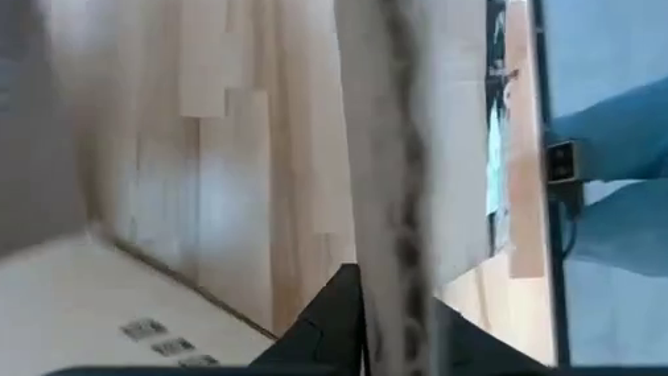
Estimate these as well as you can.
Could you estimate how far the spot at pixel (201,3) is from the camera? A rough figure will do.
45 cm
Between the spot at pixel (170,252) and the spot at pixel (556,251), how far is it? A rough figure will do.
42 cm
Compare the depth of the spot at pixel (556,251) and the spot at pixel (147,41); which is closer to the camera?
the spot at pixel (147,41)
For this image, determine the depth of the spot at pixel (248,189). A rough figure will do.
43 cm
Hey, which is nearer the camera, the spot at pixel (647,53) or the spot at pixel (226,61)?
the spot at pixel (226,61)
Report the depth value at the spot at pixel (170,252). A rough figure will do.
40 cm
